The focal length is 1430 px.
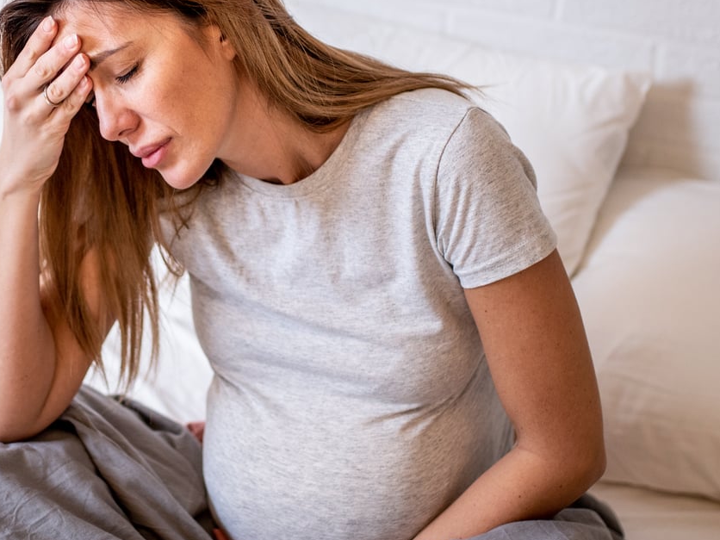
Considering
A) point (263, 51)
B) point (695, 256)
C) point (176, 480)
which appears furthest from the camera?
point (695, 256)

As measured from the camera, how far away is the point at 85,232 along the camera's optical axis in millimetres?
1385

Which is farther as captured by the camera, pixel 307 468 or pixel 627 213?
pixel 627 213

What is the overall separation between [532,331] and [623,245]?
60 centimetres

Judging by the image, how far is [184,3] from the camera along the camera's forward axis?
118cm

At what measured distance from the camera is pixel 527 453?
1311mm

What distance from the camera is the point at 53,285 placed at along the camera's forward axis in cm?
140

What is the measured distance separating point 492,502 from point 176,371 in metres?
0.62

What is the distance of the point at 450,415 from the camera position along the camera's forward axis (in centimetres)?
136

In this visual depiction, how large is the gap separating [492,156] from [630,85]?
2.37 ft

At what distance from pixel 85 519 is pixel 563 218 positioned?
783 mm

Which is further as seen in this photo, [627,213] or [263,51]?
[627,213]

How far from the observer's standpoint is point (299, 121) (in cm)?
128

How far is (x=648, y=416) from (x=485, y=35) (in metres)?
0.60

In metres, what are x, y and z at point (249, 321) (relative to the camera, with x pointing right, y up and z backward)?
(-0.11, -0.05, -1.37)

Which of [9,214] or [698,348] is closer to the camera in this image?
[9,214]

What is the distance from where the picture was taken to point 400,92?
129 cm

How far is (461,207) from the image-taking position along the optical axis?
123 cm

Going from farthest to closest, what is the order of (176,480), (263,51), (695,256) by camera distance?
(695,256)
(176,480)
(263,51)

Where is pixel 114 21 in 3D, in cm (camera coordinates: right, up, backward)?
(-20, 21, -117)

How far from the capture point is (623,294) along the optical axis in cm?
176

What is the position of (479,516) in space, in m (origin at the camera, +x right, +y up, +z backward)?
(0.11, -0.22, -1.33)

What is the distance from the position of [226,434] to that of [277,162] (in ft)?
0.98
